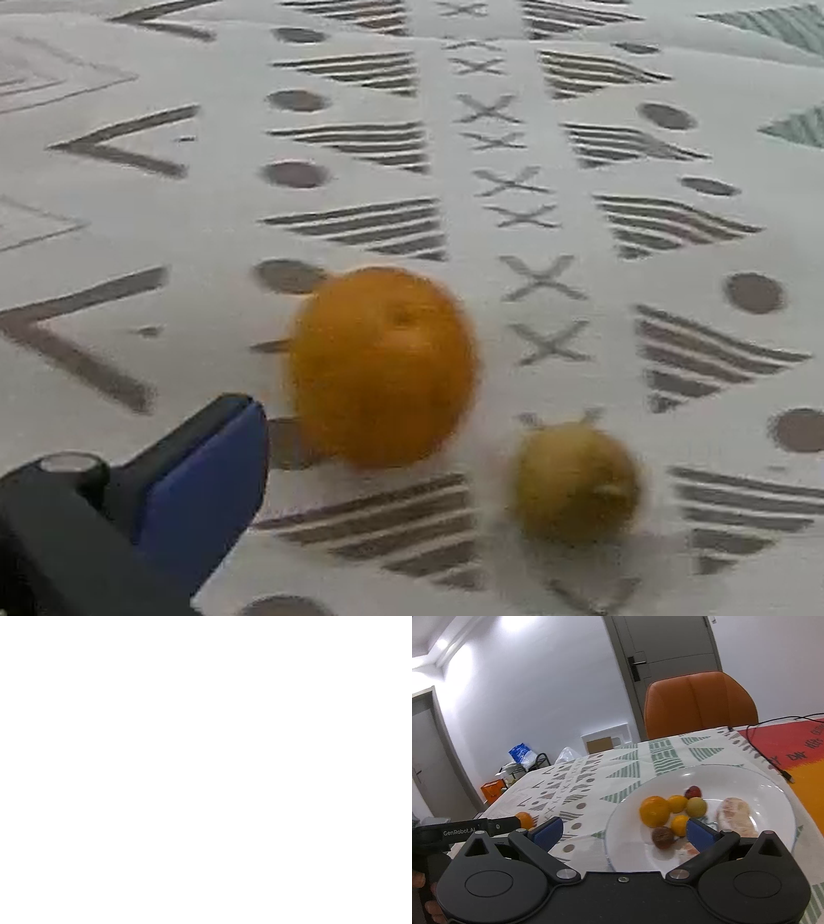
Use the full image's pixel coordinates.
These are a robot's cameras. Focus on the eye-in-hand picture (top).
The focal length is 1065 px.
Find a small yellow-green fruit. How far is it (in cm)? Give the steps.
Pixel: (576, 479)
Edges: (509, 485), (641, 485)
Size in pixels = 641 - 509 = 132 px
Actual size ~ 2.6 cm
Depth = focal length * actual size / size in pixels = 1065 * 2.6 / 132 = 21.0 cm
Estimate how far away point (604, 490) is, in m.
0.20
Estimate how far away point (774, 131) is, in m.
0.37
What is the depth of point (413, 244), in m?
0.27
